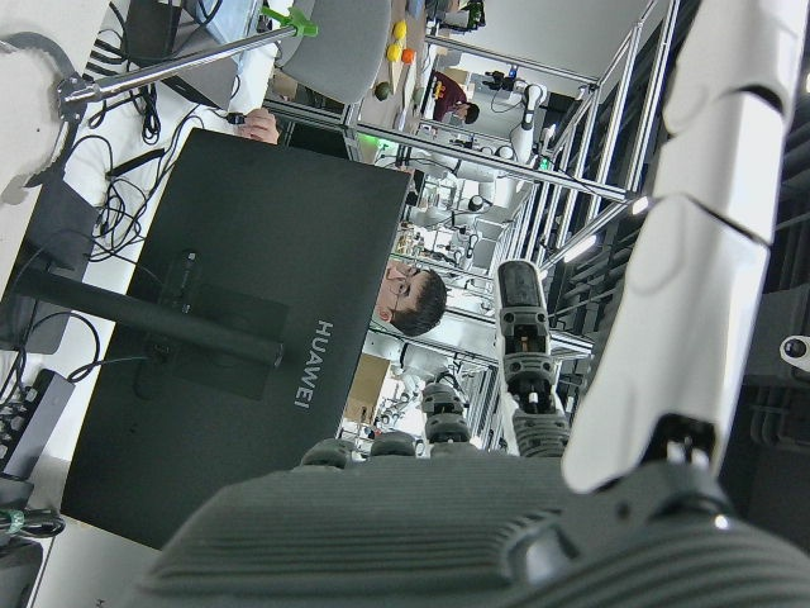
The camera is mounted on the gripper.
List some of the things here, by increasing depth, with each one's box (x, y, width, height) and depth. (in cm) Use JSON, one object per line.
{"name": "metal rod", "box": [65, 25, 232, 79], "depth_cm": 61.0}
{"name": "metal rod", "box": [15, 269, 269, 98], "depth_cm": 65.6}
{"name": "black cable", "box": [66, 356, 82, 28], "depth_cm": 72.2}
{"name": "black computer monitor", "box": [62, 130, 347, 417], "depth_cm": 74.8}
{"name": "black cable", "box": [0, 509, 66, 29], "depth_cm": 75.4}
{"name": "gray chair", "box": [277, 0, 114, 104], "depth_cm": 177.1}

